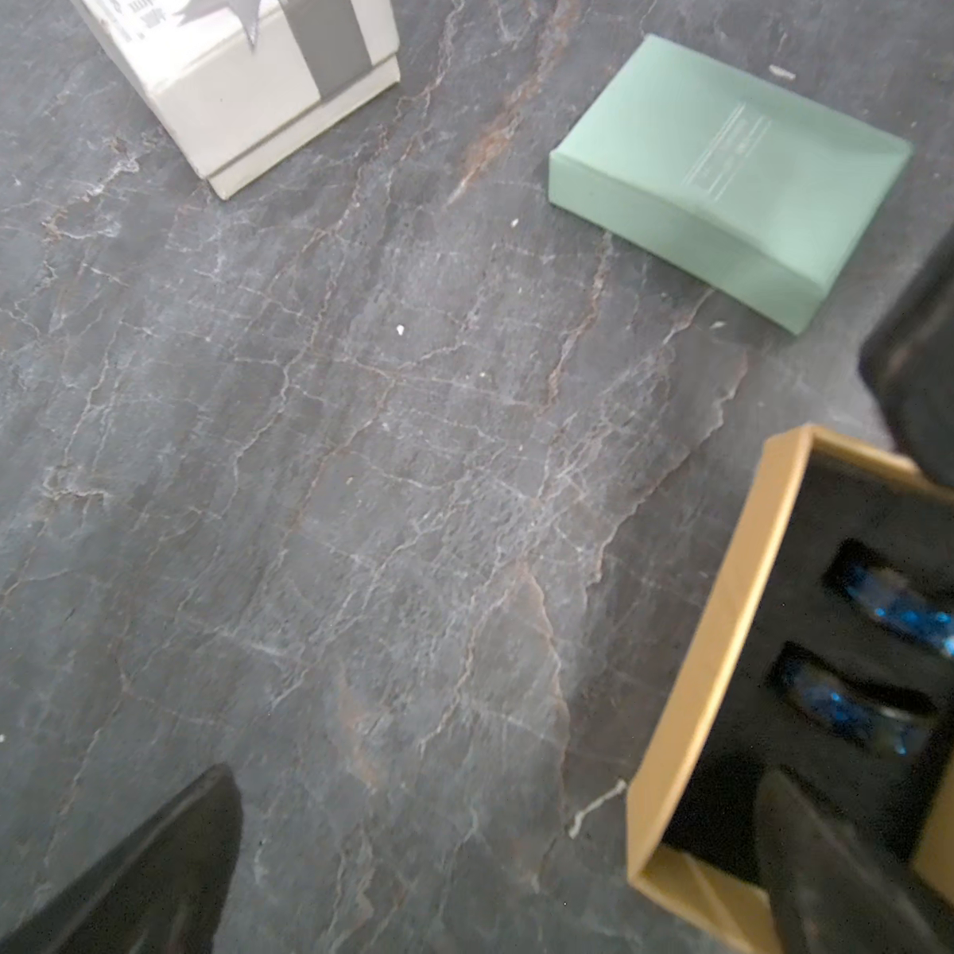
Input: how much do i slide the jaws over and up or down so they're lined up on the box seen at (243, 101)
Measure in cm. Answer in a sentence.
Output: Before approaching the box seen at (243, 101), the arm must first move 8 cm to the left and 11 cm up.
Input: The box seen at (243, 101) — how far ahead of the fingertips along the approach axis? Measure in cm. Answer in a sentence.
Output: Looking down the gripper's axis, the fingertips are behind the box seen at (243, 101) by 12 cm.
